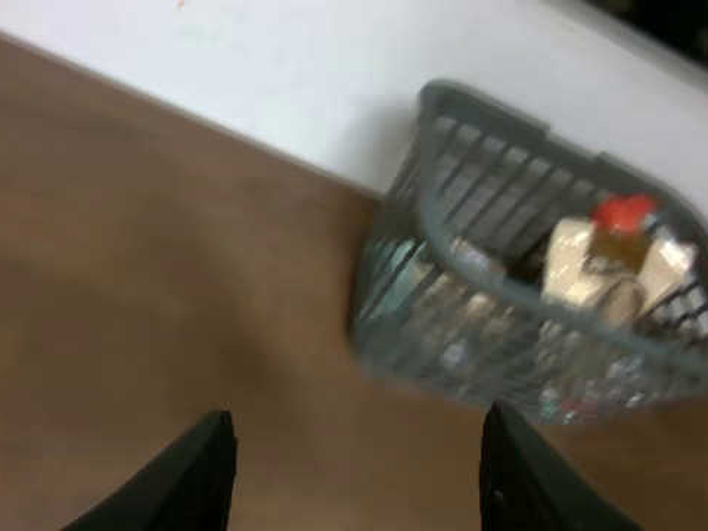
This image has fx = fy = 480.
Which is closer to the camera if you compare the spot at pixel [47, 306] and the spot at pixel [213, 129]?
The spot at pixel [47, 306]
